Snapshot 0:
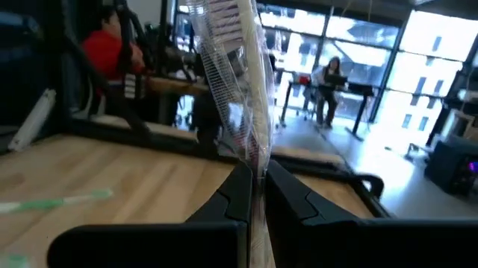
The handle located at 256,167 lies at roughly 0.10m from the camera.
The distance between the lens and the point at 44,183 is 0.40m.
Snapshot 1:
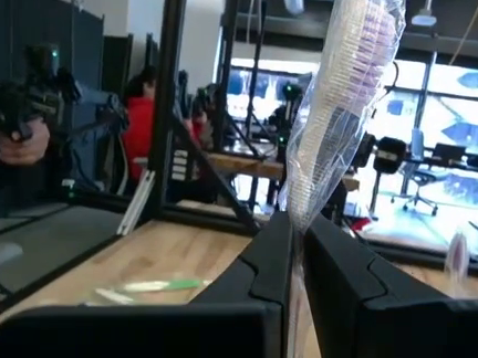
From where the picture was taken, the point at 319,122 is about 0.10m away.
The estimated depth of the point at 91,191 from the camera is 0.86m.
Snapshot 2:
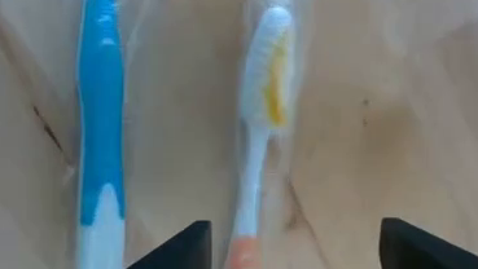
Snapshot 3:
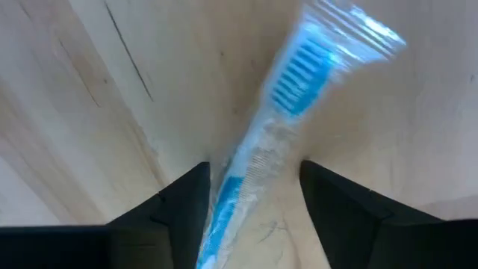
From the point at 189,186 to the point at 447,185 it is 0.09m.
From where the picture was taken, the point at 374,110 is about 0.08m away.
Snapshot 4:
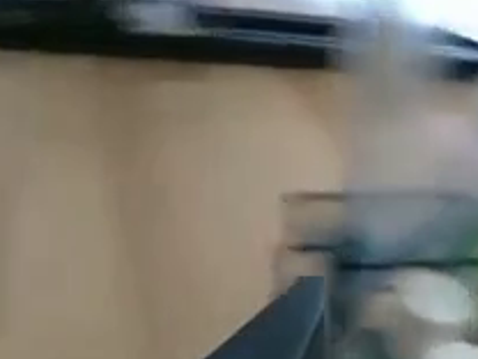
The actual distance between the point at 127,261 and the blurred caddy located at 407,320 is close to 0.19m.
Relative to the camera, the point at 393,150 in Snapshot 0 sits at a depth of 3.51m.
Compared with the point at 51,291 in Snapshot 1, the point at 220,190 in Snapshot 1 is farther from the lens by 0.28m.
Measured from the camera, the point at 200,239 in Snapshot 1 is 0.72m away.
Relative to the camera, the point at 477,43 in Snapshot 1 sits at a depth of 3.76m.
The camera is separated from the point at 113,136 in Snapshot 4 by 0.47m.
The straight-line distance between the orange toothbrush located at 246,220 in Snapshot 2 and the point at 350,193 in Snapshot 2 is 0.03m.
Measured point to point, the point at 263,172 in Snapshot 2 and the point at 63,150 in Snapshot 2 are 0.06m apart.
